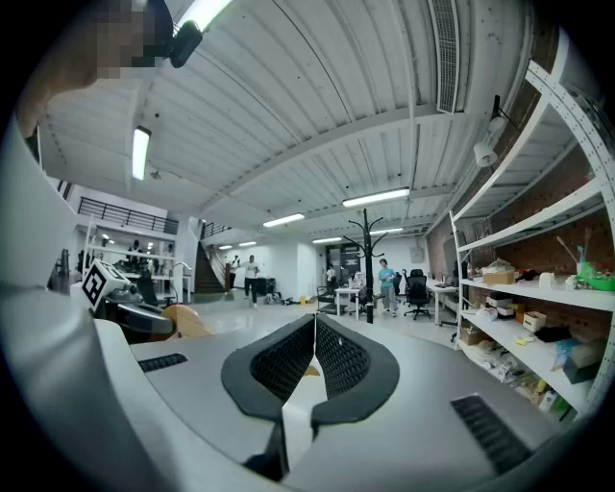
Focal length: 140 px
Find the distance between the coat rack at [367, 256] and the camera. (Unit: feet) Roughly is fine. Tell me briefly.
Roughly 4 feet from the viewpoint.
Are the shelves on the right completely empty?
No, they hold many items.
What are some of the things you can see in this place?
There are cluttered white shelves, a black coat rack, desks, an office chair, a staircase, ceiling lights and a few people.
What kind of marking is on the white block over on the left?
A black-and-white square, code-like marker
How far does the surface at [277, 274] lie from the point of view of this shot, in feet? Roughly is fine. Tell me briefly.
It's roughly 18 feet from the lens.
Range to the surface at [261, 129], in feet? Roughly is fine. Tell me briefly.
It's 5 feet away.
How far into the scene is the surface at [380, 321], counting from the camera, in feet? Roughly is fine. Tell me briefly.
Close to 10 feet.
